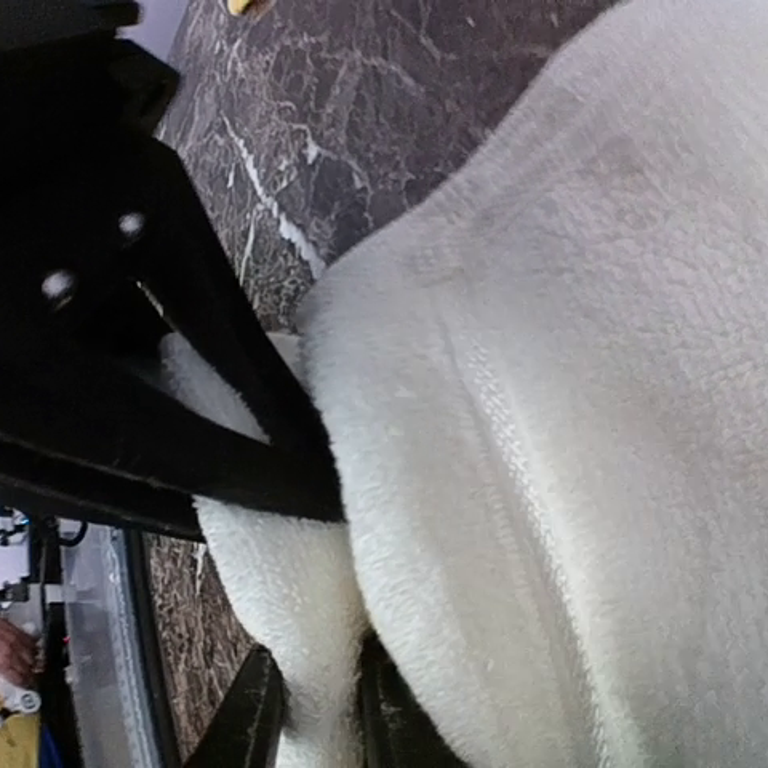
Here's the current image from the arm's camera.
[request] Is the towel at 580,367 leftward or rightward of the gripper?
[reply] right
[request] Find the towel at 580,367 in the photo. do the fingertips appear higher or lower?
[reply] lower
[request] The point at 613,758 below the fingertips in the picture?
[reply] yes
